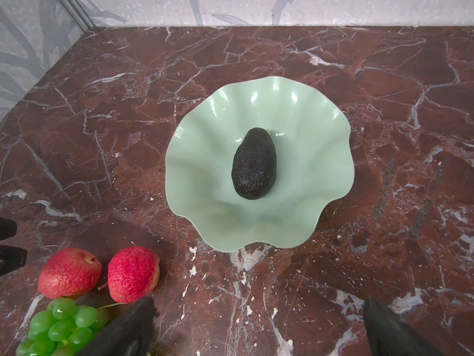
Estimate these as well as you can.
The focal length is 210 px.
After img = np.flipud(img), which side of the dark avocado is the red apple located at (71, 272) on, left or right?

left

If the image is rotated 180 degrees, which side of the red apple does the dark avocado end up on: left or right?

left

